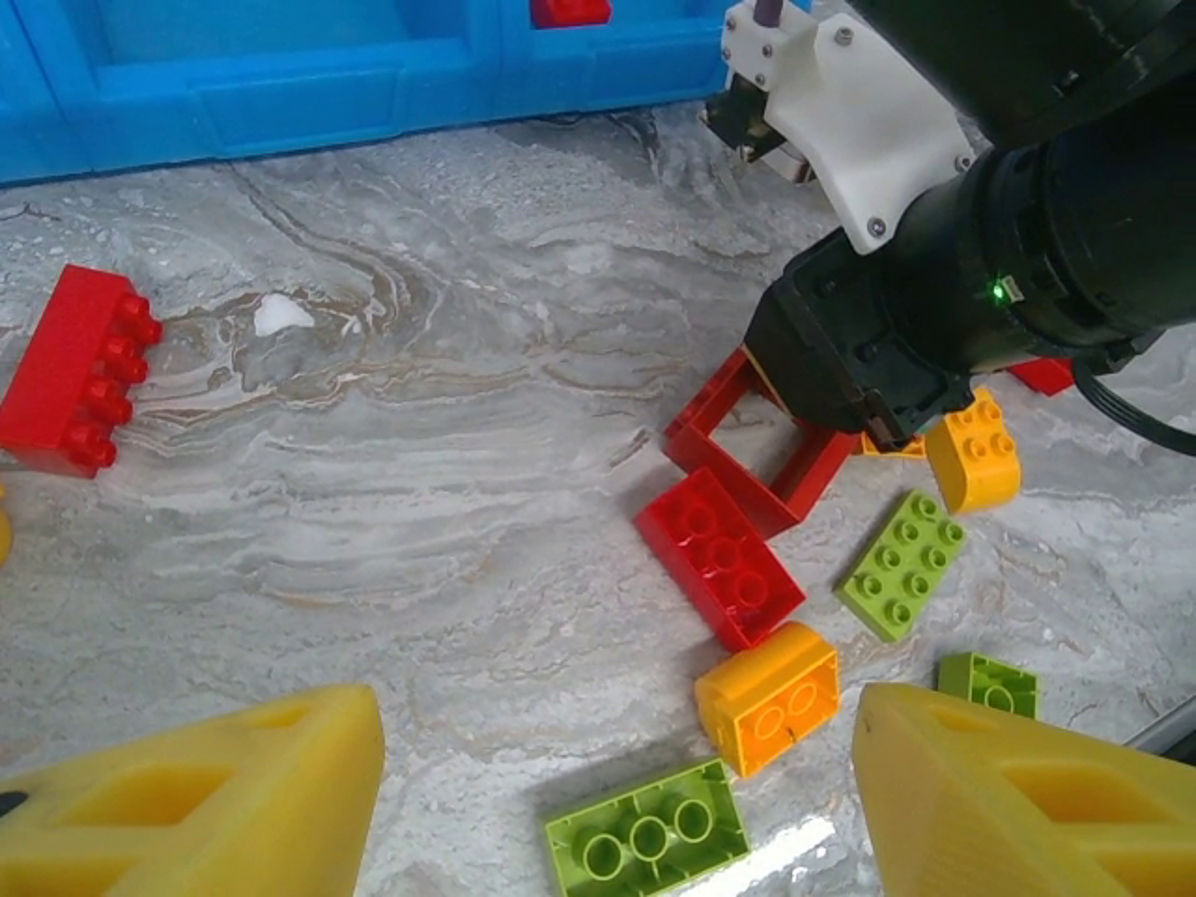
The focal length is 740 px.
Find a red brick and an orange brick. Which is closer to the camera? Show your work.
Red brick: pixel (720, 554), depth ≈ 27.8 cm
Orange brick: pixel (767, 697), depth ≈ 24.8 cm
Compare the depths: 24.8 < 27.8
Closer to the camera: orange brick
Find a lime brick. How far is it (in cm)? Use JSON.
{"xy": [645, 823], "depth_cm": 23.8}
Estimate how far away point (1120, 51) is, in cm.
12.4
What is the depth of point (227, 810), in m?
0.062
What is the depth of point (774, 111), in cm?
21.0
